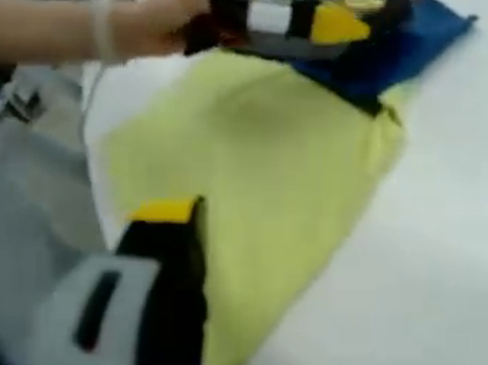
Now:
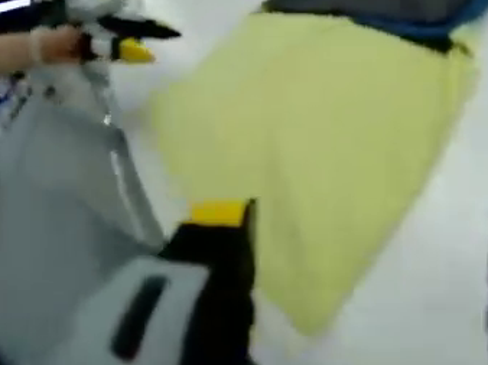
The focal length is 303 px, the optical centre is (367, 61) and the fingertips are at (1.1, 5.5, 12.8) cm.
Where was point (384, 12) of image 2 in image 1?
[324, 64]
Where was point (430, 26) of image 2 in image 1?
[363, 85]
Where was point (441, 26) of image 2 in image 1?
[373, 86]
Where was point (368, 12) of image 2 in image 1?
[309, 62]
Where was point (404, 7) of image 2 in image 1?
[343, 60]
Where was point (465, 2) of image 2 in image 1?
[404, 57]
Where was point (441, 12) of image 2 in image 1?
[375, 69]
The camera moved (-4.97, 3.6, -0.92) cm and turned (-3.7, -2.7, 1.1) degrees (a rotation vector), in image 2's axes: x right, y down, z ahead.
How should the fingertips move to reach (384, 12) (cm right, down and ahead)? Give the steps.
Same point in image 1: (324, 64)
Lens distortion: small
With the camera's turn undone = (324, 64) rotated by (3.7, 2.7, -1.1) degrees = (338, 45)
Disparity in x = 338 − 384 = -46 px
Pixels from centre = 338 − 367 = -29 px
Depth = (focal length × move right − pixels from centre × move ahead) / disparity = (303 × (-4.97) − (-29) × (-0.92)) / (-46) = (-1505.91 − 26.68) / (-46) = -1532.59 / (-46) = 33.3 cm
Right of the camera ≈ 1.9 cm
Down from the camera ≈ -5.6 cm
Offset = (right, down, depth) − fingertips = (1.9, -5.6, 33.3) − (1.1, 5.5, 12.8) = (0.8, -11.1, 20.5) cm
Between the fingers? no
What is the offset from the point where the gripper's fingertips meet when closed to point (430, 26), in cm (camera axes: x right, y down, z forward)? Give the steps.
Same point in image 1: (363, 85)
Lens distortion: small
With the camera's turn undone = (363, 85) rotated by (3.7, 2.7, -1.1) degrees = (378, 65)
Disparity in x = 378 − 430 = -52 px
Pixels from centre = 378 − 367 = 11 px
Depth = (focal length × move right − pixels from centre × move ahead) / disparity = (303 × (-4.97) − 11 × (-0.92)) / (-52) = (-1505.91 − (-10.12)) / (-52) = -1495.79 / (-52) = 28.8 cm
Right of the camera = (x − centre x) × depth / focal length = (430 − 367) × 28.8 / 303 = 6.0 cm
Down from the camera = (y − centre y) × depth / focal length = (26 − 61) × 28.8 / 303 = -3.3 cm
Offset = (right, down, depth) − fingertips = (6.0, -3.3, 28.8) − (1.1, 5.5, 12.8) = (4.9, -8.8, 16.0) cm
Between the fingers? no
